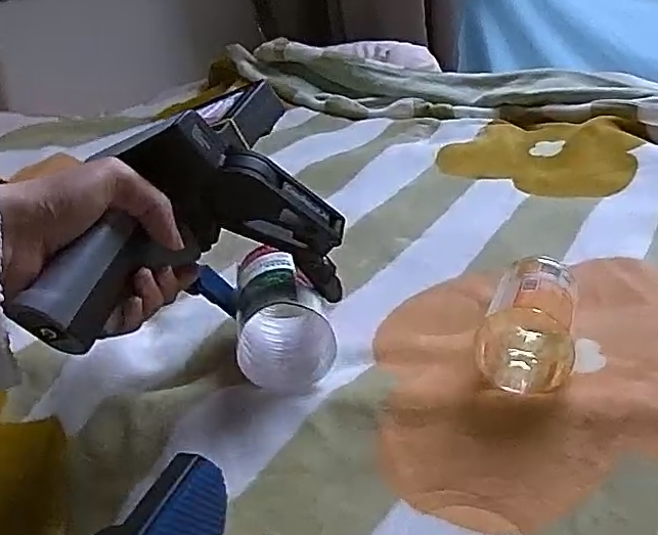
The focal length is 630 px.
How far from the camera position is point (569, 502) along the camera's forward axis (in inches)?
10.76

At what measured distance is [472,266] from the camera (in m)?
0.514

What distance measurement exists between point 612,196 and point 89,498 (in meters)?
0.541

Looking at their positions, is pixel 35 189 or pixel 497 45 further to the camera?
pixel 497 45

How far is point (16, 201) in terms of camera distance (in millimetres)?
246

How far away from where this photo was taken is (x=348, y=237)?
0.599 m

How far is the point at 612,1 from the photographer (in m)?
1.103

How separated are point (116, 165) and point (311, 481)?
18.6 centimetres

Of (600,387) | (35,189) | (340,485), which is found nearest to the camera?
(35,189)

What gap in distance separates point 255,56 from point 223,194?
2.626 ft

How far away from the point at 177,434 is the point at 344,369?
11.8cm

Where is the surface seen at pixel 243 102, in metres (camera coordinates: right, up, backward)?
(-0.053, 0.095, -0.360)

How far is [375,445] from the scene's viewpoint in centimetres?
33.8

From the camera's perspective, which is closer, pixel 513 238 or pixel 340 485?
pixel 340 485

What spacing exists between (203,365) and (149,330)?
8.5 centimetres

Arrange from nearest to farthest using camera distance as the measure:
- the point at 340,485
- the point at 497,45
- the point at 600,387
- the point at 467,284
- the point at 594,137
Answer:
1. the point at 340,485
2. the point at 600,387
3. the point at 467,284
4. the point at 594,137
5. the point at 497,45

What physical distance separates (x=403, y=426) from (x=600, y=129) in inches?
20.98

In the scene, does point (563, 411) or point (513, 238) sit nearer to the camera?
point (563, 411)

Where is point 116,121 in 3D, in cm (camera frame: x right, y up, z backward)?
(-33.4, 21.8, -91.0)

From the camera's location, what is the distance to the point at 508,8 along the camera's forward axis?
1.247 m

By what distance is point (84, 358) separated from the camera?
447mm

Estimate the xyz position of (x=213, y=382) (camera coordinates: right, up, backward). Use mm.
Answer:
(-80, -75, -415)

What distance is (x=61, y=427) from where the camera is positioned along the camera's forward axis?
0.384 m
